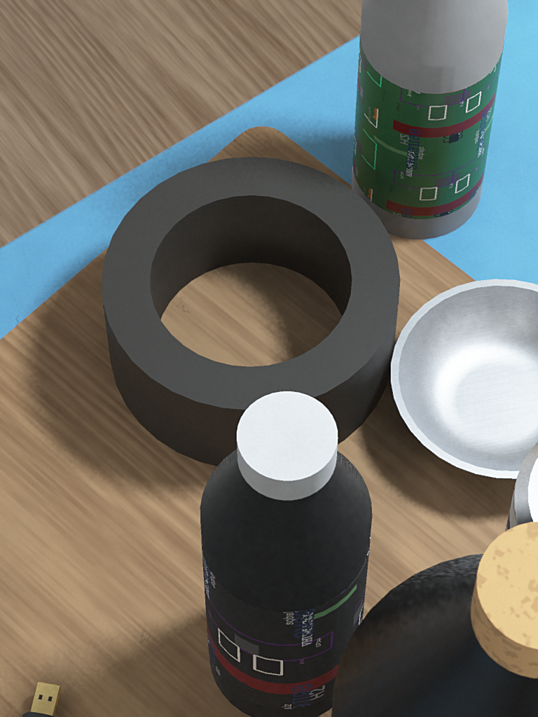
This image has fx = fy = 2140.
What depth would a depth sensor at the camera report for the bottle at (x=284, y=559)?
65.8 cm.
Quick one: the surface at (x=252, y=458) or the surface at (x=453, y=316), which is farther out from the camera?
Farther: the surface at (x=453, y=316)
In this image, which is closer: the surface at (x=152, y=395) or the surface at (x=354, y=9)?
The nearer one is the surface at (x=152, y=395).
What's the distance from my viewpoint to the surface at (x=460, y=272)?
Its depth is about 86.4 cm.
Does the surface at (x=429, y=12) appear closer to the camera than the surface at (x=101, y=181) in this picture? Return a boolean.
true
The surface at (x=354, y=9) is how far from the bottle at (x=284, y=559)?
I get 152.3 cm.
